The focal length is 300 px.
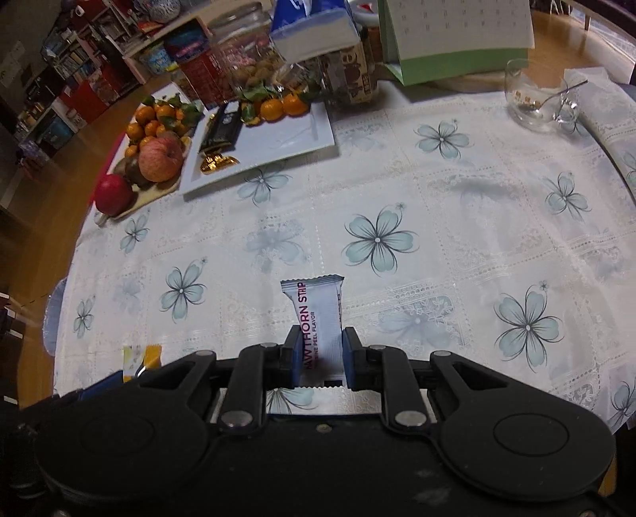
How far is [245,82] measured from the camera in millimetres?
488

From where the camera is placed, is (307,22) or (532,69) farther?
(532,69)

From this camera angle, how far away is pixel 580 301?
21.3 cm

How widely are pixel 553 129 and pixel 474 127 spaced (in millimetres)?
140

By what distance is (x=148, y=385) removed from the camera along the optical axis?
6.8 cm

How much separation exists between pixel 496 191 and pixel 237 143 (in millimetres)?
388

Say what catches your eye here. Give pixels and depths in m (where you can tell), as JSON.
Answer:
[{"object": "yellow packet", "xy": [141, 358]}, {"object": "white hawthorn strip packet", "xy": [320, 314], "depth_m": 0.141}]

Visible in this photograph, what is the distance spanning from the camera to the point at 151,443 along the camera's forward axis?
0.04 metres

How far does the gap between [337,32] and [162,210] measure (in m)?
0.36

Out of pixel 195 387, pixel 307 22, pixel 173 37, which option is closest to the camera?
pixel 195 387

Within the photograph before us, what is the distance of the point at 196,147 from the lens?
0.45 metres

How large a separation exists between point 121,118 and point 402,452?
233.4 centimetres

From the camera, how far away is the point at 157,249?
383mm

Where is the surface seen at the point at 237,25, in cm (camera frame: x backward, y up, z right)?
(-38.0, 41.4, -15.7)

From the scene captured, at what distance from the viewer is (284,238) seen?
337 millimetres

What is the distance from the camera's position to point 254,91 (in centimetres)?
42.7

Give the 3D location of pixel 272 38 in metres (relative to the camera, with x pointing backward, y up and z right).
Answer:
(-0.273, 0.263, -0.063)
